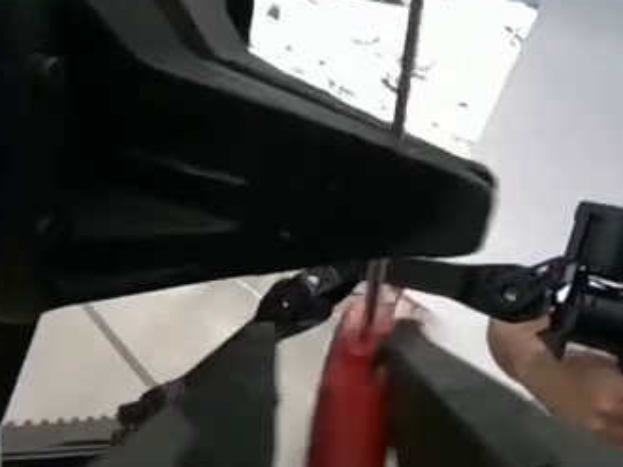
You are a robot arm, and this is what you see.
Straight-line distance, gripper fingertips to the red handle @ (341, 432) (inches)? Just the number. 0.6
